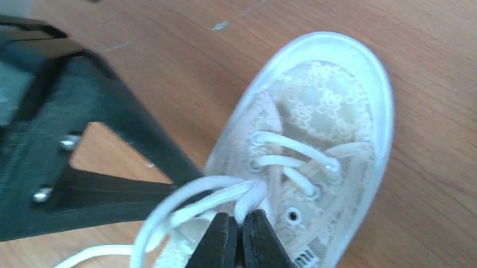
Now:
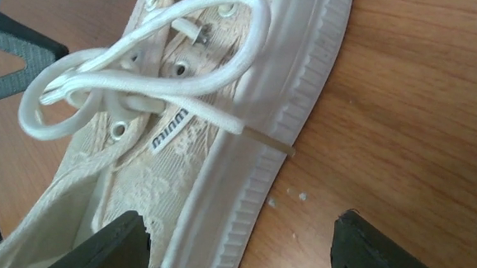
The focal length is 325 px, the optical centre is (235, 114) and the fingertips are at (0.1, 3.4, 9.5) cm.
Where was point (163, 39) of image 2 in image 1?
[279, 183]
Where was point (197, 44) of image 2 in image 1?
[311, 201]
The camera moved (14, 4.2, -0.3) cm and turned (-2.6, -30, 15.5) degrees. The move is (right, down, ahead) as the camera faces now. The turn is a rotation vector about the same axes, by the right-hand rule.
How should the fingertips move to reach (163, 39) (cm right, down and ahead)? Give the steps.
In image 1: (279, 183)
Lens distortion: small
With the camera's turn undone = (279, 183) rotated by (2.6, 30, -15.5) degrees = (504, 139)
Shift in x = 504 - 163 = 341 px
Pixels from centre = 504 - 235 = 269 px
Depth = (focal length * move right - pixels from centre * move ahead) / shift = (325 * 14 - 269 * (-0.3)) / 341 = (4550 - (-80.7)) / 341 = 4630.7 / 341 = 13.6 cm
Right of the camera = (x - centre x) * depth / focal length = (163 - 235) * 13.6 / 325 = -3.0 cm
Down from the camera = (y - centre y) * depth / focal length = (39 - 114) * 13.6 / 325 = -3.1 cm
Offset = (right, down, depth) - fingertips = (-3.0, -3.1, 13.6) - (0.1, 3.4, 9.5) = (-3.1, -6.5, 4.1) cm
Between the fingers? no
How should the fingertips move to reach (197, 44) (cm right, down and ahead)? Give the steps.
In image 1: (311, 201)
Lens distortion: small
With the camera's turn undone = (311, 201) rotated by (2.6, 30, -15.5) degrees = (565, 153)
Shift in x = 565 - 197 = 368 px
Pixels from centre = 565 - 235 = 330 px
Depth = (focal length * move right - pixels from centre * move ahead) / shift = (325 * 14 - 330 * (-0.3)) / 368 = (4550 - (-99)) / 368 = 4649 / 368 = 12.6 cm
Right of the camera = (x - centre x) * depth / focal length = (197 - 235) * 12.6 / 325 = -1.5 cm
Down from the camera = (y - centre y) * depth / focal length = (44 - 114) * 12.6 / 325 = -2.7 cm
Offset = (right, down, depth) - fingertips = (-1.5, -2.7, 12.6) - (0.1, 3.4, 9.5) = (-1.6, -6.1, 3.1) cm
Between the fingers? no
